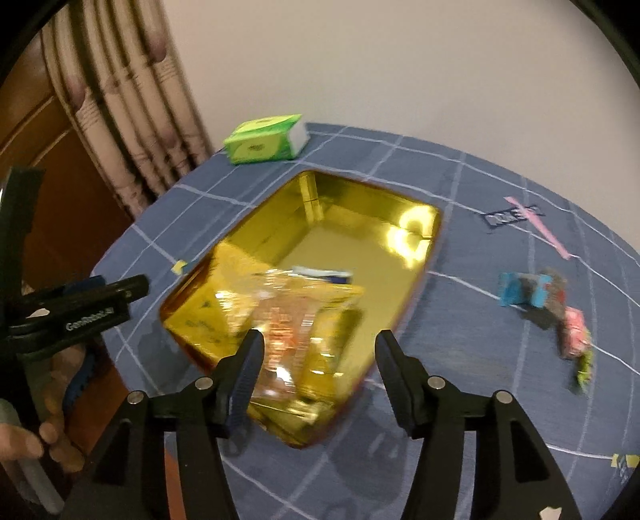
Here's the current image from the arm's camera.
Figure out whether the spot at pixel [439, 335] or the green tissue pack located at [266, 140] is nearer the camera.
the spot at pixel [439, 335]
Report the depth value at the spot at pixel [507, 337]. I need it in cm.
17.7 centimeters
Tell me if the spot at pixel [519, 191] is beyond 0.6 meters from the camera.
no
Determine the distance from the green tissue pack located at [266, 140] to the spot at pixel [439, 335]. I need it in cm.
38.8 centimeters
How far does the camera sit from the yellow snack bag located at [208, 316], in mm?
177 millimeters
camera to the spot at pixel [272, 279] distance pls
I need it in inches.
8.2 inches
